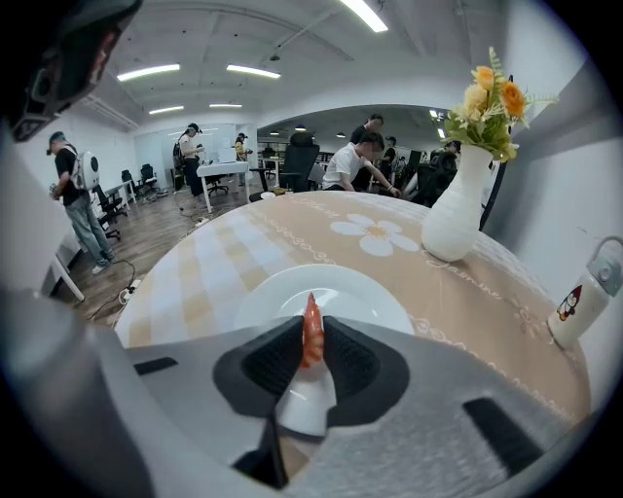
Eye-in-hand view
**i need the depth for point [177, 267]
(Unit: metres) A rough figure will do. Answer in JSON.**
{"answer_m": 0.16}

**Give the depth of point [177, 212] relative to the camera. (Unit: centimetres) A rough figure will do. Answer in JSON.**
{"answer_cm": 222}

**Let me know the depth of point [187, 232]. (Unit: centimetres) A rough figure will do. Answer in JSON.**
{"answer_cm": 164}

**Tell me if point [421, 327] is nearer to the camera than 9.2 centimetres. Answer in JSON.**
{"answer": false}

